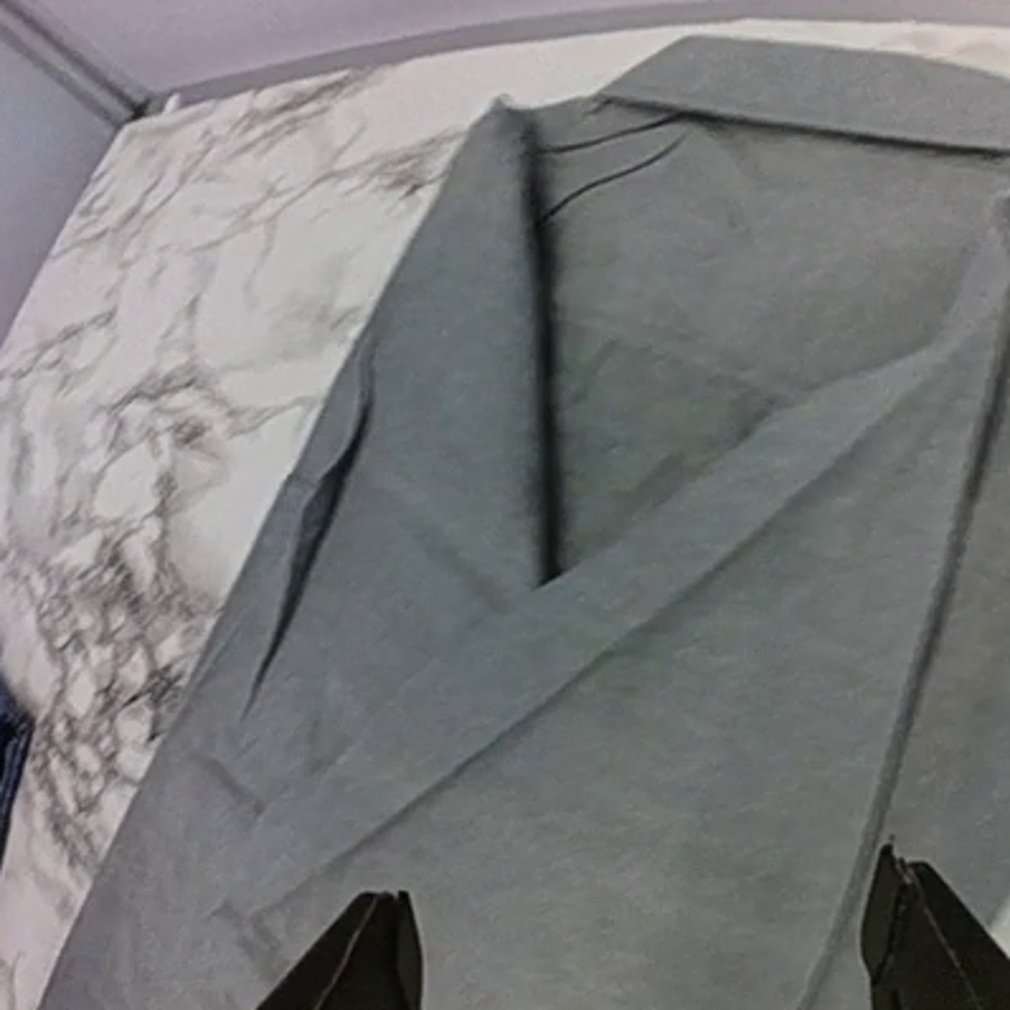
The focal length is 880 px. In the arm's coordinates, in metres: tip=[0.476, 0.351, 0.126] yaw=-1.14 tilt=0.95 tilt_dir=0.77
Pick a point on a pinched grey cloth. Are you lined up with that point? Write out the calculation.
Pinched grey cloth: pixel (701, 557)
Where the gripper would land if lowered vertically: (816, 892)
Error right in the picture ≈ -0.021 m
Error up in the picture ≈ 0.083 m
Picture right, in the arm's axes = (cos(yaw), sin(yaw)) = (cos(-1.14), sin(-1.14)) = (0.418, -0.909)
Picture up, in the arm's axes = (-sin(yaw), cos(yaw)) = (0.909, 0.418)
Move = error right · picture right + error up · picture up = -0.021 · (0.418, -0.909) + 0.083 · (0.909, 0.418) = (0.067, 0.054) m
New position = tip + move = (0.476, 0.351) + (0.067, 0.054) = (0.543, 0.405) m
Distance to move = √(0.067² + 0.054²) = 0.086 m
Lined up (within 0.02 m)? 0.086 ≥ 0.02, so no
